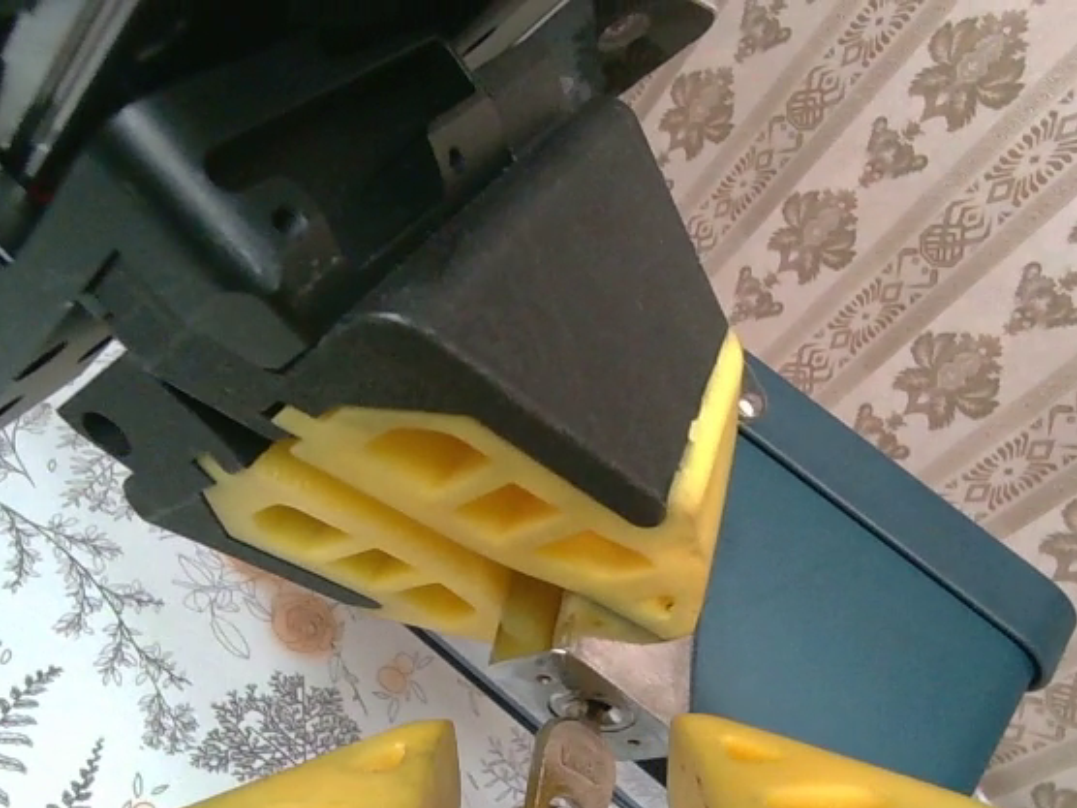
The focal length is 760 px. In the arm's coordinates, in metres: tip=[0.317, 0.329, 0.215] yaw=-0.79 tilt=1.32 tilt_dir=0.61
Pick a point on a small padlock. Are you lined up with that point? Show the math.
Small padlock: pixel (603, 714)
Going straight down, the gripper lands at: (555, 760)
Offset right in the picture ≈ 0.006 m
Offset up in the picture ≈ 0.008 m
Picture right, in the arm's axes = (cos(yaw), sin(yaw)) = (cos(-0.79), sin(-0.79)) = (0.704, -0.710)
Picture up, in the arm's axes = (-sin(yaw), cos(yaw)) = (0.710, 0.704)
Move = offset right × picture right + offset up × picture up = 0.006 × (0.704, -0.710) + 0.008 × (0.710, 0.704) = (0.010, 0.001) m
Target = tip + move = (0.317, 0.329) + (0.010, 0.001) = (0.327, 0.330) m
Length of the move = √(0.010² + 0.001²) = 0.010 m
Lined up (within 0.02 m)? 0.010 < 0.02, so yes
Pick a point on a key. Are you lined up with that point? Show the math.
Key: pixel (568, 774)
Going straight down, the gripper lands at: (555, 760)
Offset right in the picture ≈ 0.002 m
Offset up in the picture ≈ -0.001 m
Picture right, in the arm's axes = (cos(yaw), sin(yaw)) = (cos(-0.79), sin(-0.79)) = (0.704, -0.710)
Picture up, in the arm's axes = (-sin(yaw), cos(yaw)) = (0.710, 0.704)
Move = offset right × picture right + offset up × picture up = 0.002 × (0.704, -0.710) + (-0.001) × (0.710, 0.704) = (0.001, -0.002) m
Target = tip + move = (0.317, 0.329) + (0.001, -0.002) = (0.318, 0.327) m
Length of the move = √(0.001² + (-0.002)²) = 0.002 m
Lined up (within 0.02 m)? 0.002 < 0.02, so yes
